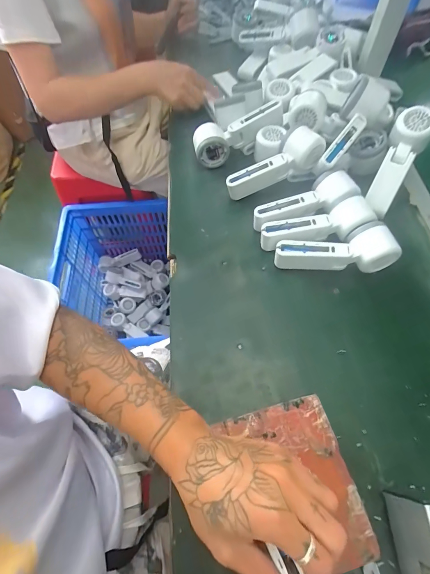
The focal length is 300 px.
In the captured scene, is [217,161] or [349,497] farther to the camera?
[217,161]

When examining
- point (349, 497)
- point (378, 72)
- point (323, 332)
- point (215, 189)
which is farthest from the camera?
point (378, 72)

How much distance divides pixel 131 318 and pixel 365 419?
0.92 m

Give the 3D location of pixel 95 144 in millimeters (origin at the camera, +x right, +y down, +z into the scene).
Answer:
(-314, -375, 793)

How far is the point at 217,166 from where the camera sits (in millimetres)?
556

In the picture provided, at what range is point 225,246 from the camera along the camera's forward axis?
18.68 inches

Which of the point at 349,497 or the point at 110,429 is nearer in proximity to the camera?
the point at 349,497

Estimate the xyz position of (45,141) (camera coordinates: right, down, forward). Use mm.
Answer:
(-490, -419, 868)

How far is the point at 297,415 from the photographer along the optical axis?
324mm

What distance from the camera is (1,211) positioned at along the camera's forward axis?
5.167ft

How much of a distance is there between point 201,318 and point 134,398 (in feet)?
0.52

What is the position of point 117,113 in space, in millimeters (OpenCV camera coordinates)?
(-258, -459, 796)

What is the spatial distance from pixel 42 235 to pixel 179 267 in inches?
54.06

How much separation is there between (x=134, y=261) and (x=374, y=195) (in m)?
0.91

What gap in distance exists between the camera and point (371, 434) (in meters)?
0.35

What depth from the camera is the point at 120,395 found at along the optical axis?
0.955 ft

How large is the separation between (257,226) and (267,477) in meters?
0.35

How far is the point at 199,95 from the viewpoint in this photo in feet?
2.07

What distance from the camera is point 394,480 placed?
330 mm

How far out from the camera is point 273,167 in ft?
1.57

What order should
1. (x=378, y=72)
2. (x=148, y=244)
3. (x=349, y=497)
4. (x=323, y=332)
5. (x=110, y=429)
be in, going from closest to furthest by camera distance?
(x=349, y=497) < (x=323, y=332) < (x=110, y=429) < (x=378, y=72) < (x=148, y=244)

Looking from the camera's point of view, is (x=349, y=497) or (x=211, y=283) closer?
(x=349, y=497)

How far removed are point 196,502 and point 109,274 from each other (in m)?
0.98
